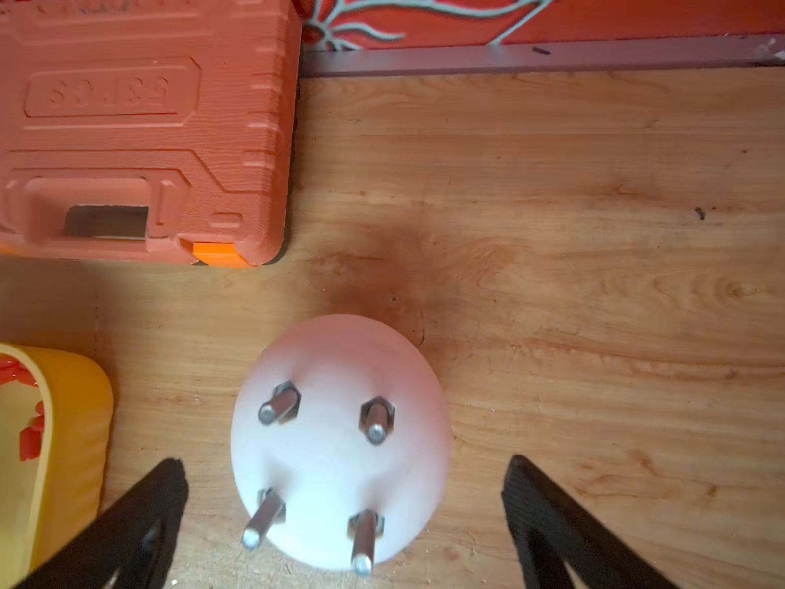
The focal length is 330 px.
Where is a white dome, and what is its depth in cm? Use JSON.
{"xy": [332, 473], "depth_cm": 13.8}
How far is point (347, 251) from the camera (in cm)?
26.3
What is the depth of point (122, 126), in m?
0.236
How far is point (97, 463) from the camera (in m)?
0.251
